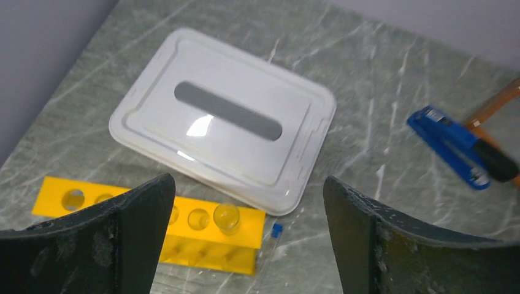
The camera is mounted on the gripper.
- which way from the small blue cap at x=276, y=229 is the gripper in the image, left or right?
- Left.
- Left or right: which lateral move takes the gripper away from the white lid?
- Right.
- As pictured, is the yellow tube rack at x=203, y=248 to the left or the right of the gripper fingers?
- Left.
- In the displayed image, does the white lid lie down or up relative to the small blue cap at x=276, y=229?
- Up.
